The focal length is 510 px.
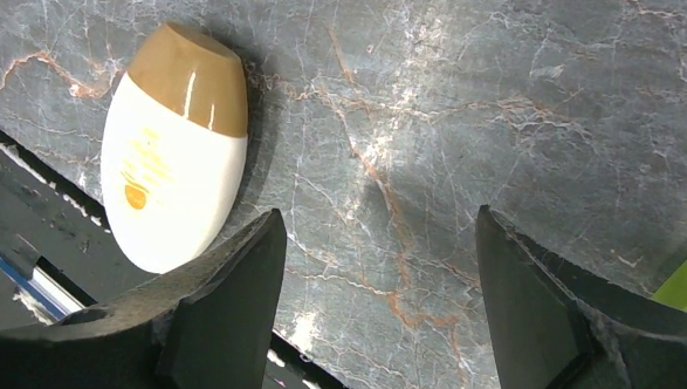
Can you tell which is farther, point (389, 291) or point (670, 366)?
point (389, 291)

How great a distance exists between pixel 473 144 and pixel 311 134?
5.9cm

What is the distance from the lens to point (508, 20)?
14.4 centimetres

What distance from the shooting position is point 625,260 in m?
0.14

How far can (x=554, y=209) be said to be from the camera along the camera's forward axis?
0.15 meters

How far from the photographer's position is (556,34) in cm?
13.8

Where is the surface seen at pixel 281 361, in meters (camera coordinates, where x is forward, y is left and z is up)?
(0.210, 0.024, -0.067)

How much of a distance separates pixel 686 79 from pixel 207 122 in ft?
0.48

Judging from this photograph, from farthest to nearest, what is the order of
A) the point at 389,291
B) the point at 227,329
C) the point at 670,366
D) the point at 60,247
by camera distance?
1. the point at 60,247
2. the point at 389,291
3. the point at 227,329
4. the point at 670,366

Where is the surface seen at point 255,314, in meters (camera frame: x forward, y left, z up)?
(0.117, 0.019, -0.027)

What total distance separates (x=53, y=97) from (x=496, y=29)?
207 mm

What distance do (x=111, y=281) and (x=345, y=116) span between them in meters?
0.15

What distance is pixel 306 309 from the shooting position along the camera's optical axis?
0.20m

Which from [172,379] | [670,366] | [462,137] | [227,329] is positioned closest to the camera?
[670,366]

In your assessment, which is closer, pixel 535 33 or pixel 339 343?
pixel 535 33

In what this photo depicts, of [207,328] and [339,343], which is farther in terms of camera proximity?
[339,343]

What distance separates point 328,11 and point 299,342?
126mm

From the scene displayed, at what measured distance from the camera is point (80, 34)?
0.23m

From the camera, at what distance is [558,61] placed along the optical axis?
0.458ft

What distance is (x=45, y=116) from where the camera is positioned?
0.25 meters

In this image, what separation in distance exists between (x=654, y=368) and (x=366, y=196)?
13.0 cm

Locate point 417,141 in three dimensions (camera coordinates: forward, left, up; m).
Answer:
(0.165, -0.024, 0.018)

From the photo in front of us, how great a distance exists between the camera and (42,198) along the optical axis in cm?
26.2
